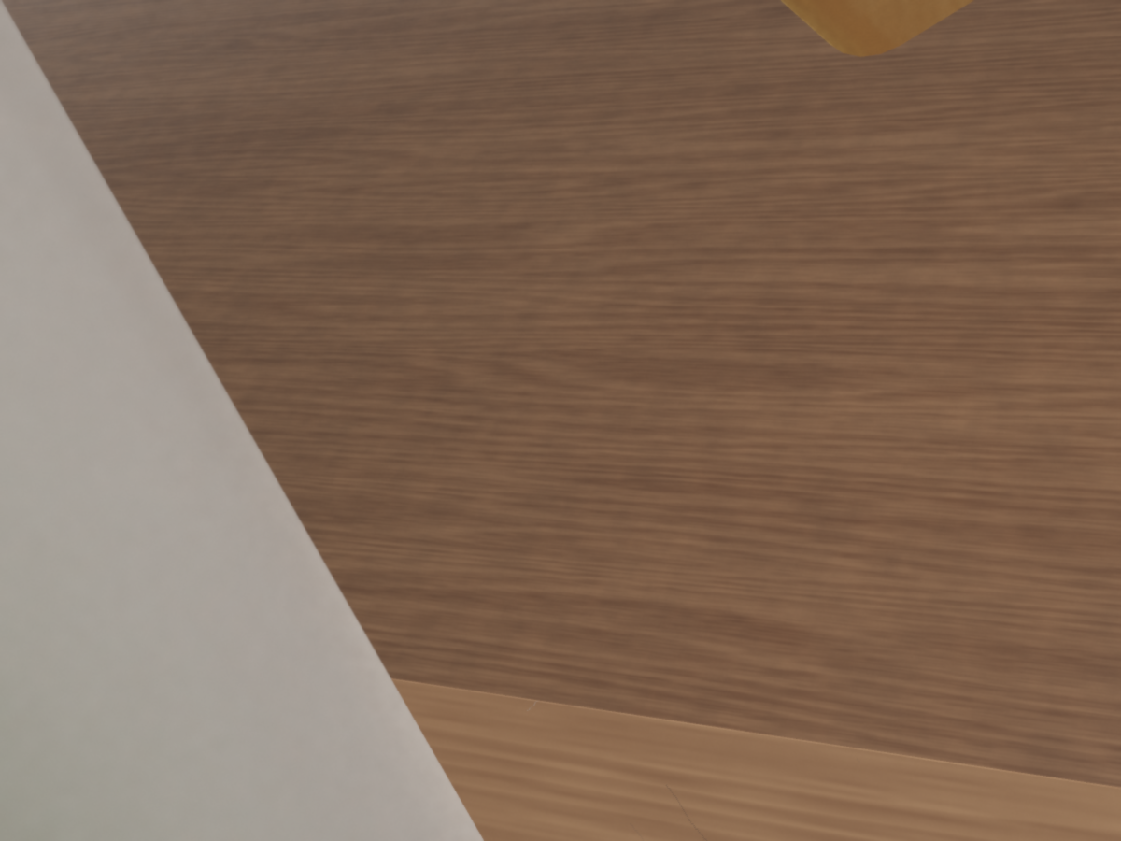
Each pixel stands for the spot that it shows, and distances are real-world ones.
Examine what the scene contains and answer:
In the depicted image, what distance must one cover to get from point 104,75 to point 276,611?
344.1 cm

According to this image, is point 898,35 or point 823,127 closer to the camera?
point 898,35

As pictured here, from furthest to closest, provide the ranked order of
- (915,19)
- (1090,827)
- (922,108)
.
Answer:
(922,108) → (1090,827) → (915,19)

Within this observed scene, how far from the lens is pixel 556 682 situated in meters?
1.77

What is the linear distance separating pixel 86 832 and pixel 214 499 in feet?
0.11

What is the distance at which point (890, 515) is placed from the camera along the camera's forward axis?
5.907 feet

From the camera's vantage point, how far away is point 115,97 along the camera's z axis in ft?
10.79

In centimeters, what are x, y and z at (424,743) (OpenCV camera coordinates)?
(-1.8, 4.2, 20.9)

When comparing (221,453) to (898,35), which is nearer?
(221,453)

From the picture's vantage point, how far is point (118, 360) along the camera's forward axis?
0.478 feet

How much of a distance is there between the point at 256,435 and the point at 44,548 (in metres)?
2.17

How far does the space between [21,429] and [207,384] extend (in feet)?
0.10

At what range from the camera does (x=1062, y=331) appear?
6.343 feet

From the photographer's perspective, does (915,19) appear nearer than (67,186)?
No

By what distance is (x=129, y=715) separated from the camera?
152 mm

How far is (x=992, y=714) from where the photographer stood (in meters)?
1.57

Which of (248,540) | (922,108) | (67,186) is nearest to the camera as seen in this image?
(67,186)

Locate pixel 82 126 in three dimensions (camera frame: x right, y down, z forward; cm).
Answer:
(-96.5, -59.4, 323.4)

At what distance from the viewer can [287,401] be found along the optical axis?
231.8 centimetres

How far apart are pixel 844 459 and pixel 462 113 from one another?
118.6 cm

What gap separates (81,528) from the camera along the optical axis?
14.3 centimetres

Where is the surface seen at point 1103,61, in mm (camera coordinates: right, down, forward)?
(787, -520, 2318)

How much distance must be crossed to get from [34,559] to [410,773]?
0.07m
